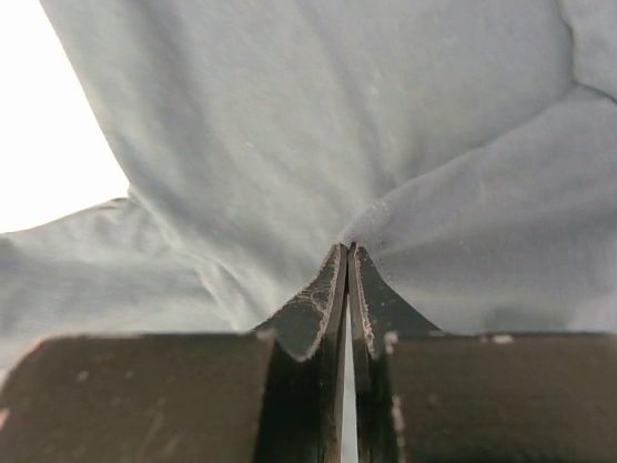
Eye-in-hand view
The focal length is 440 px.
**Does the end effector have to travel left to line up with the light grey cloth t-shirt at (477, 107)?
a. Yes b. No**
b. No

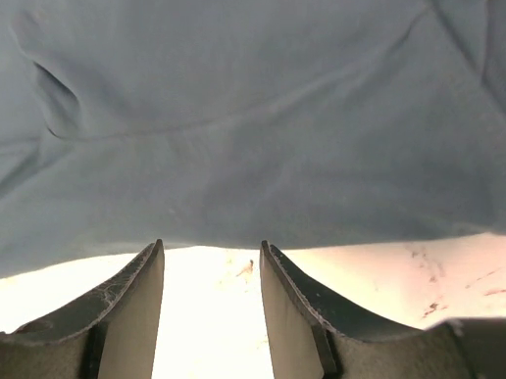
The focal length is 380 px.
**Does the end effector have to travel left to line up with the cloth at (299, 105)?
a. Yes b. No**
b. No

